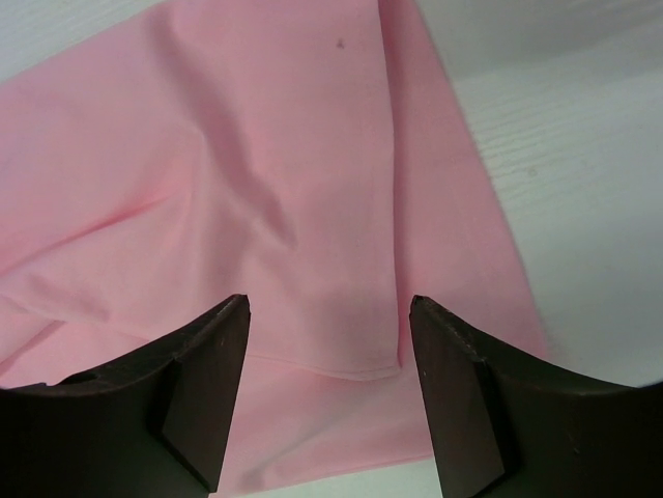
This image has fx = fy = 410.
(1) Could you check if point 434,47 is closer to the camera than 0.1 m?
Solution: no
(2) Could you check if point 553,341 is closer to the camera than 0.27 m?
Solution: yes
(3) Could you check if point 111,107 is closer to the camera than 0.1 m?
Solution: no
